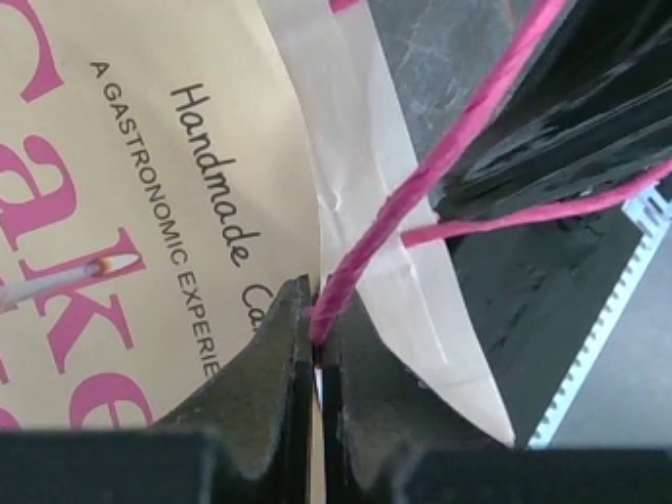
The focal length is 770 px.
Q: I want to know how far the surface at column 618, row 346 is from the surface at column 639, row 65. Roughly is fine.
A: 43 centimeters
Q: please estimate depth for the surface at column 536, row 124
Roughly is fine.
A: 13 centimeters
Q: Compute the depth of the surface at column 618, row 346 in camera coordinates. Roughly is fine.
A: 51 centimeters
Q: Find the distance between the surface at column 639, row 65 and the camera. Roughly is fine.
A: 12 centimeters
Q: How do the surface at column 649, row 342 and the surface at column 120, row 2 compare, which is closer to the camera?
A: the surface at column 120, row 2
Q: Can you tell how far the surface at column 22, row 381 is from the camera? Roughly is fine.
A: 17 centimeters
